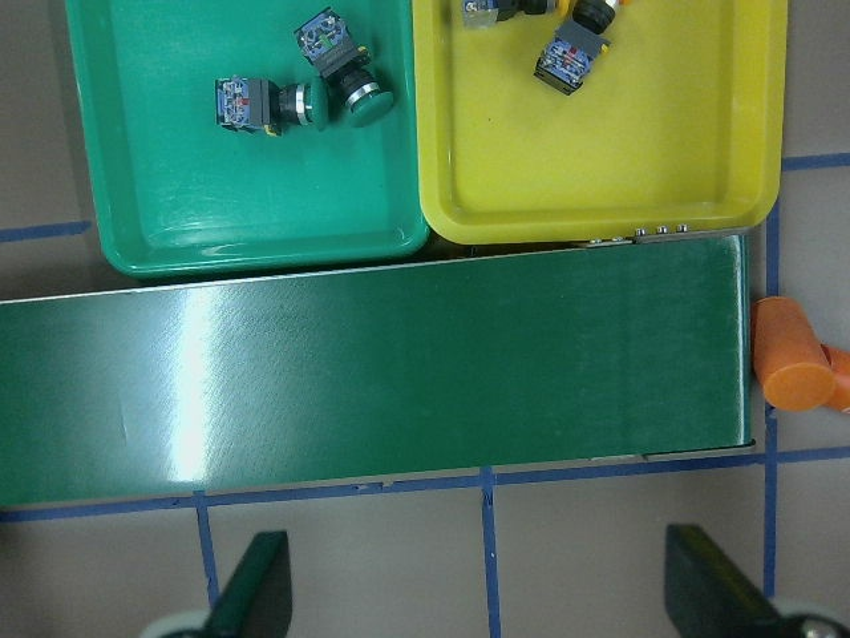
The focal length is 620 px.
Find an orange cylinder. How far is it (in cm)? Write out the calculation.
Position in the image: (794, 375)
Endpoints: (754, 367), (818, 341)
Size in pixels = sqrt((818 - 754)^2 + (367 - 341)^2) = 69 px
True size ≈ 4.7 cm
Distance = focal length * true size / size in pixels = 620 * 4.7 / 69 = 42.2 cm
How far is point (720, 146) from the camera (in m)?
0.472
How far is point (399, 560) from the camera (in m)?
0.532
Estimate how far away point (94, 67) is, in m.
0.457
